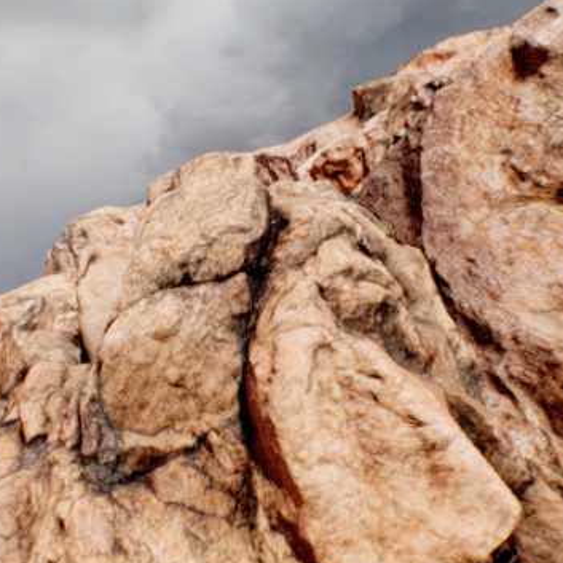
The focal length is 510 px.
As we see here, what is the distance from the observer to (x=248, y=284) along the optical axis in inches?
271

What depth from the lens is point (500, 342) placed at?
7.06 meters

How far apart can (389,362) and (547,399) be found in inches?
104

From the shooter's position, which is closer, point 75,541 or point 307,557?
point 307,557

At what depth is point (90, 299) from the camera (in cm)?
978

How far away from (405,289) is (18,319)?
5608 cm

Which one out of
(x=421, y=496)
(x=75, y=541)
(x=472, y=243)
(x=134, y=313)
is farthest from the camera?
(x=472, y=243)

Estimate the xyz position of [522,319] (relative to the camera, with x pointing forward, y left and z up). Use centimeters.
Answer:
(698, -306, -46)

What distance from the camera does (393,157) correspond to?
29.9ft

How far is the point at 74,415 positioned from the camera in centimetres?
761

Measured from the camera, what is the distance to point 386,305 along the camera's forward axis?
601 centimetres

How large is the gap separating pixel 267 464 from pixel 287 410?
920mm

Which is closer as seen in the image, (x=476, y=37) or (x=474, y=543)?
(x=474, y=543)

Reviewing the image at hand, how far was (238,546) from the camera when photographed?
5988mm

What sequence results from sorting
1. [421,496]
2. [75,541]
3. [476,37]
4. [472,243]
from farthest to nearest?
[476,37]
[472,243]
[75,541]
[421,496]

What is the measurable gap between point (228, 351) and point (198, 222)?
1855 millimetres

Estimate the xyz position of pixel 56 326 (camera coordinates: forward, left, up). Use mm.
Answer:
(50463, 23129, -4454)

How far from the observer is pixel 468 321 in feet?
24.3

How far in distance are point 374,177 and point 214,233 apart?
381 centimetres

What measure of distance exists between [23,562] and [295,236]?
5.73 meters

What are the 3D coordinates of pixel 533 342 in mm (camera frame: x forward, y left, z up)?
(6834, -3117, -727)

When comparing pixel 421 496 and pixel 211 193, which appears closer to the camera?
pixel 421 496

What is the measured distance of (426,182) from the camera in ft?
27.1
